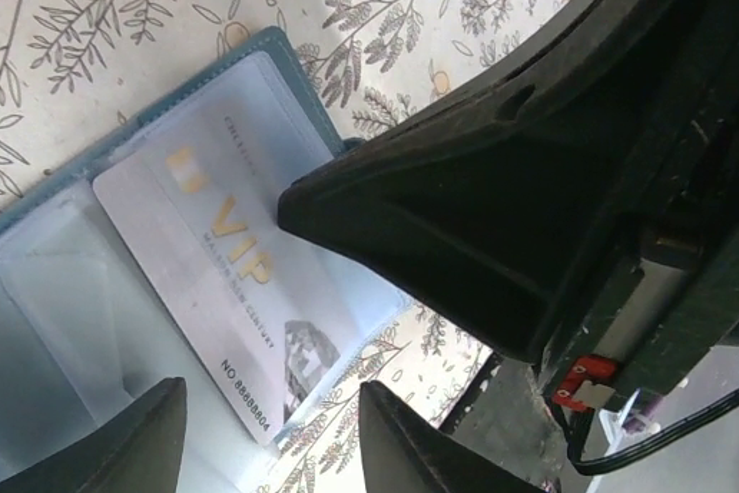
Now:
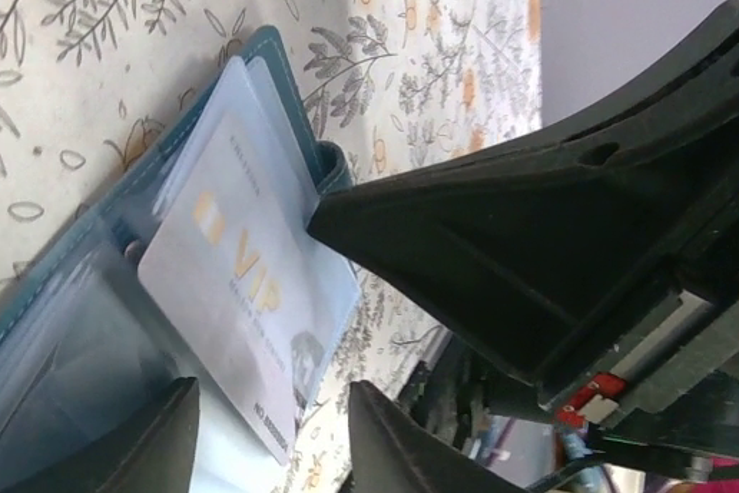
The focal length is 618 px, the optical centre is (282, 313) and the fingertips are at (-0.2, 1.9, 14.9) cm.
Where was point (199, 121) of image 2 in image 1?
[173, 113]
